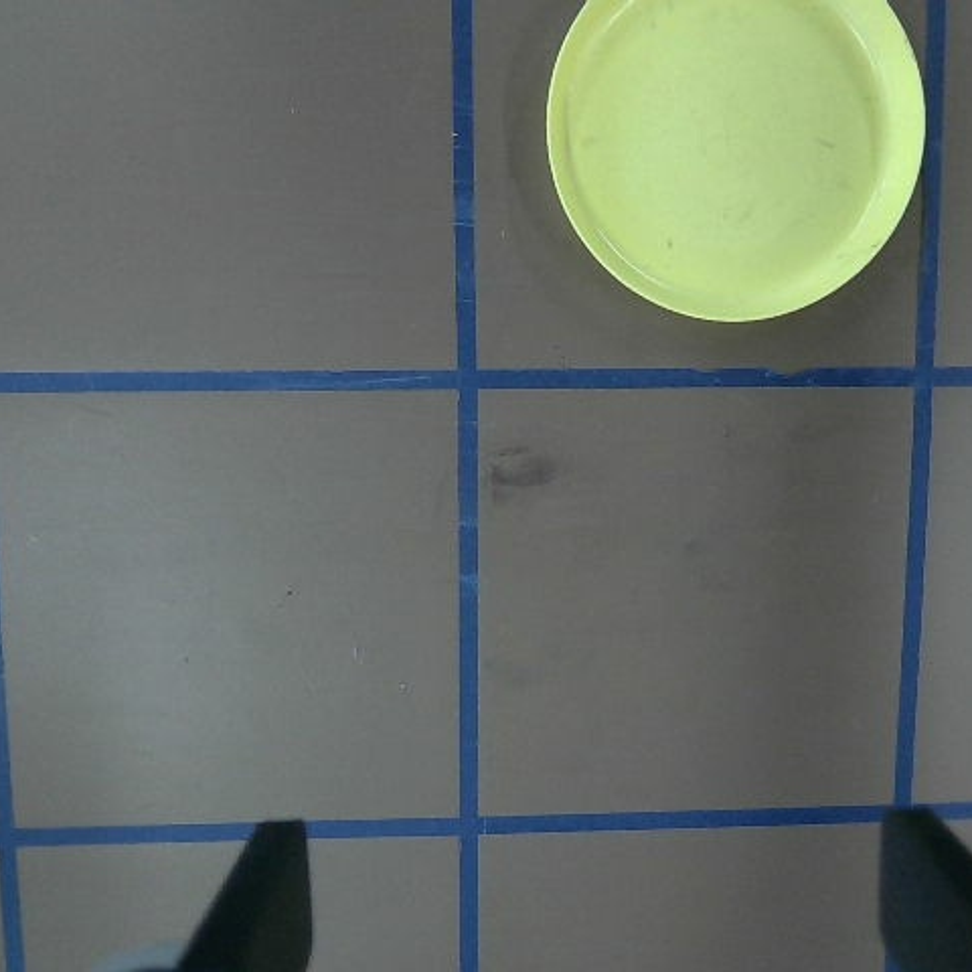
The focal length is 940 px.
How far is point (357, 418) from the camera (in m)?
0.48
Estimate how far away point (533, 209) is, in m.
0.47
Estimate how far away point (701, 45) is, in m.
0.46
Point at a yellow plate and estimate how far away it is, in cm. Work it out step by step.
Location: (736, 140)
Opposite edges: (551, 160), (920, 160)
Apparent span = 920 - 551 = 369 px
True span ≈ 18.2 cm
Depth = focal length · true span / apparent span = 940 · 18.2 / 369 = 46.4 cm
